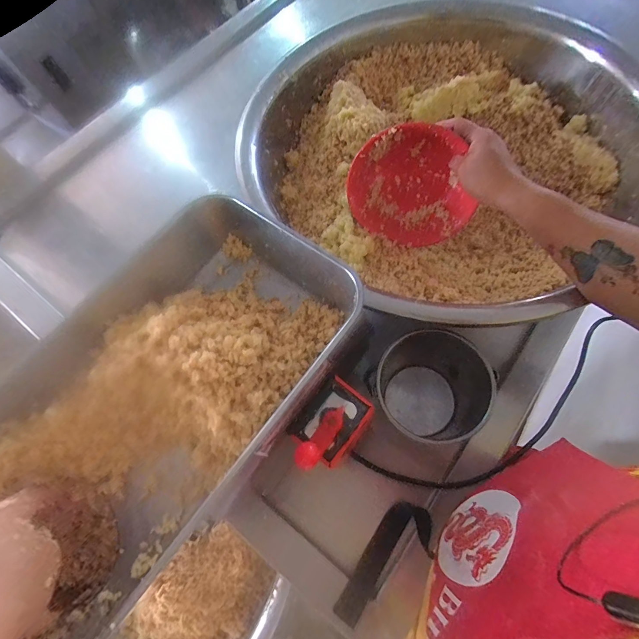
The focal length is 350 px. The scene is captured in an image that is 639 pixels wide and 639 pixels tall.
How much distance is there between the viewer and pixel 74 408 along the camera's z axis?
1.010 feet

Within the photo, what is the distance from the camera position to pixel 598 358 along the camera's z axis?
0.658 meters

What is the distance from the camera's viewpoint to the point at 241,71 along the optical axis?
0.889 metres

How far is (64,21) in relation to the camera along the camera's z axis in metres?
1.562

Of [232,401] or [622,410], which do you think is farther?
[622,410]

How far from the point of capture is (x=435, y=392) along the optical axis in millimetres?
516

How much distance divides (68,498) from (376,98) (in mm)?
736

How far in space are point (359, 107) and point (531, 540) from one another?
23.54 inches

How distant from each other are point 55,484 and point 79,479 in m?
0.024

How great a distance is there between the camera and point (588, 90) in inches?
20.06

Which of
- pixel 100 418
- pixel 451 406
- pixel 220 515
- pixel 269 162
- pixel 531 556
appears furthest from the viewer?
pixel 269 162

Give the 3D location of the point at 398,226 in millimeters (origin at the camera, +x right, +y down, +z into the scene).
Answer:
(120, -141, 514)

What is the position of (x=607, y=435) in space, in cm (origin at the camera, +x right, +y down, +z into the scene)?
(58.8, 23.5, 67.0)

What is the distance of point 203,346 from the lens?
30.0cm

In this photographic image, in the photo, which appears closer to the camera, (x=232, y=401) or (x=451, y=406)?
(x=232, y=401)

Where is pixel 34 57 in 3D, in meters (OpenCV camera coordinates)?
(-1.215, -1.128, 1.568)

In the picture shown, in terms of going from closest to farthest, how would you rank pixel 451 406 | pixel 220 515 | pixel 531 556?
pixel 531 556
pixel 220 515
pixel 451 406

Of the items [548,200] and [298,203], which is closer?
[548,200]

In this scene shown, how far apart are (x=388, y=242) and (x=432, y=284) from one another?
9.7 centimetres

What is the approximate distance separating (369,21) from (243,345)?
24.93 inches

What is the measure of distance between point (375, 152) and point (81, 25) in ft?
6.520

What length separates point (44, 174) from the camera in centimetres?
82.4

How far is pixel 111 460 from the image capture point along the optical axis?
1.037 ft
